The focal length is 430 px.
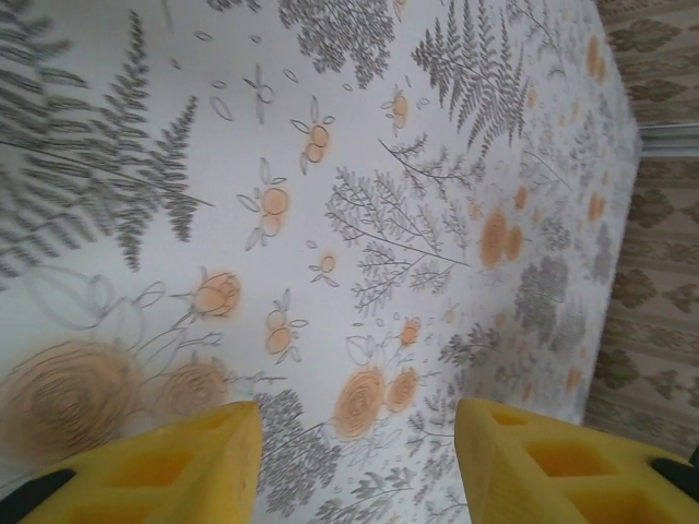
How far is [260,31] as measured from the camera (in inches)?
6.23

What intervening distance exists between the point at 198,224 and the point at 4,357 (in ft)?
0.22

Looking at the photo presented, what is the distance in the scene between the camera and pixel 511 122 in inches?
12.90

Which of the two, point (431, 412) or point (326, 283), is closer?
point (326, 283)

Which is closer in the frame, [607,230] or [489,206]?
[489,206]

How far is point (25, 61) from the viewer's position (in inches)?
4.34

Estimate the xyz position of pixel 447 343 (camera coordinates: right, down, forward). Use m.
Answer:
(0.067, 0.058, 0.305)

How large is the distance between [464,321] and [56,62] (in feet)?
0.92

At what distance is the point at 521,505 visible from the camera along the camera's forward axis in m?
0.06

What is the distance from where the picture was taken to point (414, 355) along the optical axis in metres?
0.28

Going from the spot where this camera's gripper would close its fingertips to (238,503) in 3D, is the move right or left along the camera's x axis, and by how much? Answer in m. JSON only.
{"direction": "left", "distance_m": 0.023}

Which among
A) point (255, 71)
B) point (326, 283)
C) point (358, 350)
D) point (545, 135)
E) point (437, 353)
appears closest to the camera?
point (255, 71)

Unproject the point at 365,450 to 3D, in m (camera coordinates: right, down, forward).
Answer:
(0.007, 0.111, 0.251)

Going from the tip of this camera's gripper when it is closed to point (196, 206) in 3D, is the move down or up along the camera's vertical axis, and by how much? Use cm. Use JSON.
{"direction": "up", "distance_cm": 5.4}

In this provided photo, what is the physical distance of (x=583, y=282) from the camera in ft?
1.84

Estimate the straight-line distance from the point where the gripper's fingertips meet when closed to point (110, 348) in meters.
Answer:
0.09

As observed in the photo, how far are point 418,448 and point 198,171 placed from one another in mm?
243

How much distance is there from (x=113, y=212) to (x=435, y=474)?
29.7 cm

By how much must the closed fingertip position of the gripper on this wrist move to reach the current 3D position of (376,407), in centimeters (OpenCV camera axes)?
(1.2, 5.2, 15.9)

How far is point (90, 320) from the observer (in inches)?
5.16

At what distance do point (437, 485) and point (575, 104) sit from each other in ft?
1.25

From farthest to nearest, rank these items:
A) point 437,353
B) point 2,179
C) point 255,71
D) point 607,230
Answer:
point 607,230 > point 437,353 > point 255,71 > point 2,179

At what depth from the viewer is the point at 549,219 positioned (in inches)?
16.76

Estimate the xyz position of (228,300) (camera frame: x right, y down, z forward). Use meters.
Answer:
(-0.049, 0.015, 0.167)

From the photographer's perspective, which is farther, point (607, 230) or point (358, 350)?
point (607, 230)

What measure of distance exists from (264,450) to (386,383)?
0.09 m

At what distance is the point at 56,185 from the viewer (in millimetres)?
119
